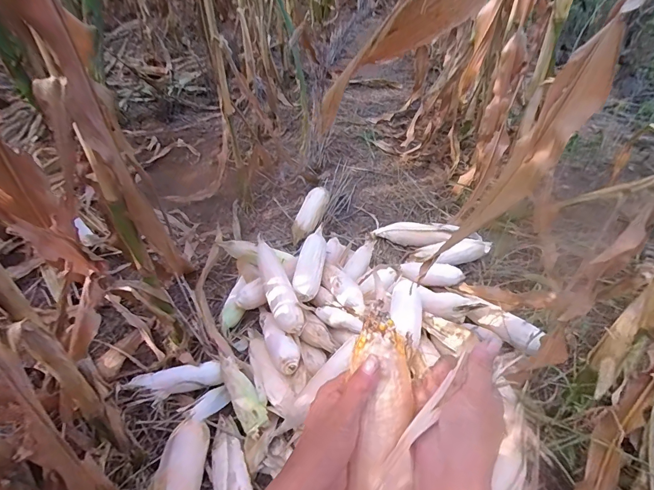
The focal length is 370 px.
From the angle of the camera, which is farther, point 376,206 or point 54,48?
point 376,206

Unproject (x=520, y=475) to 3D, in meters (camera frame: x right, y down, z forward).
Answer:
(0.303, 0.361, 0.580)

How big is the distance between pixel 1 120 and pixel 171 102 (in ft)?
2.042

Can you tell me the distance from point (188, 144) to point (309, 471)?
1.491 m

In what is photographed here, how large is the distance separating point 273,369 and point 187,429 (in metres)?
0.186

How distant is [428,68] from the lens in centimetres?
154.0

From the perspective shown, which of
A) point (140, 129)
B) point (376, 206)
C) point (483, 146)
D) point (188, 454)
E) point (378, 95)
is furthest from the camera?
point (378, 95)

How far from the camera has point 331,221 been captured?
1.167 m

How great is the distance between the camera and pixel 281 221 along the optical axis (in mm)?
1204

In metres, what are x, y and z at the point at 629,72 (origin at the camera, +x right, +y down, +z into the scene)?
(1.445, -0.825, 1.769)

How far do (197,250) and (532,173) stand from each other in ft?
3.005

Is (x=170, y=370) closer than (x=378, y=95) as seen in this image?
Yes

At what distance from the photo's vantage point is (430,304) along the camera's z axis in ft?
2.736

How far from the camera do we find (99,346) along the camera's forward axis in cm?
86.4

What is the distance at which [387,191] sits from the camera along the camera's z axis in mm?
1318

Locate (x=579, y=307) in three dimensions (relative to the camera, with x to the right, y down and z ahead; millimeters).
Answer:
(382, 95, 560)

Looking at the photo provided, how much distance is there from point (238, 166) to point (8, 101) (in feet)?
4.662

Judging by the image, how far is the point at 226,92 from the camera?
1066 mm

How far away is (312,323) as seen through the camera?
824 mm

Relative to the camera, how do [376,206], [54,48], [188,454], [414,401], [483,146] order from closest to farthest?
1. [414,401]
2. [54,48]
3. [188,454]
4. [483,146]
5. [376,206]

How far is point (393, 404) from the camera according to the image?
328 millimetres

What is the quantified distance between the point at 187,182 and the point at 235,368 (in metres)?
0.907

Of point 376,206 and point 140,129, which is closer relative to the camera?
point 376,206
